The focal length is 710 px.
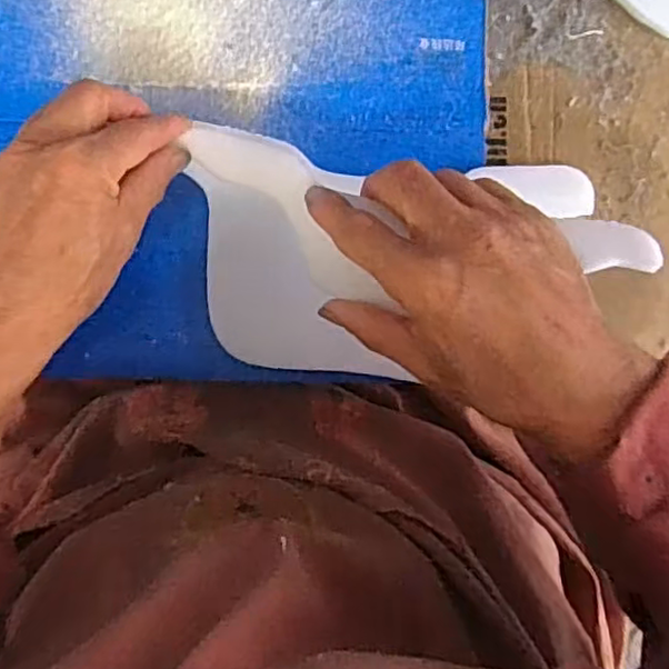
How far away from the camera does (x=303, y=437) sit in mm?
449

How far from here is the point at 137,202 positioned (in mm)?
339

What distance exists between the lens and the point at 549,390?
0.955ft

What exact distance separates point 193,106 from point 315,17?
9.0 cm

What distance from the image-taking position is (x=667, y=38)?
0.428 metres

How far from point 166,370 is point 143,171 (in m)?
0.142

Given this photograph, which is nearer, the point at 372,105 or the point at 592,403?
the point at 592,403

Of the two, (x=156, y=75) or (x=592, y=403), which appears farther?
(x=156, y=75)

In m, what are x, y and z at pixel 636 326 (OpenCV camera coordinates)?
(0.186, -0.010, 0.458)

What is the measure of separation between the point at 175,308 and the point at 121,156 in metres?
0.129

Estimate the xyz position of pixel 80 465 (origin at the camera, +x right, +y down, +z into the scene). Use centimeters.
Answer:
(-16.7, 8.0, 47.7)

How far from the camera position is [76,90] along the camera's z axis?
32.4 cm

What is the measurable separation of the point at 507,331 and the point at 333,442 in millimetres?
181

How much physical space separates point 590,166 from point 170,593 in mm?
331

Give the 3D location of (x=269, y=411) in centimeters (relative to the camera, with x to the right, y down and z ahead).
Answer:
(-4.2, 4.4, 46.2)

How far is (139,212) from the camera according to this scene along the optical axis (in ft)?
1.119

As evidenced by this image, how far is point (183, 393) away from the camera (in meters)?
0.465

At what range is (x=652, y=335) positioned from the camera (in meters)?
0.459

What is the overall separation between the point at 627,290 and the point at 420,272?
0.217 meters

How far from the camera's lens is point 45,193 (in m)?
0.295

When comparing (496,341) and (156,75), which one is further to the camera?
(156,75)
